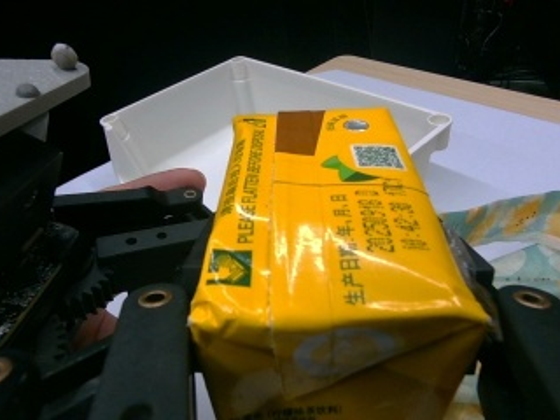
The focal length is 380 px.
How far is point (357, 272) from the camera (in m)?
0.069
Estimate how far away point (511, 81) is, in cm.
169.5
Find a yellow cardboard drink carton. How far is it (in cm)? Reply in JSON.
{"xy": [338, 317], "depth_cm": 6.4}
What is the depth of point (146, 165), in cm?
43.7
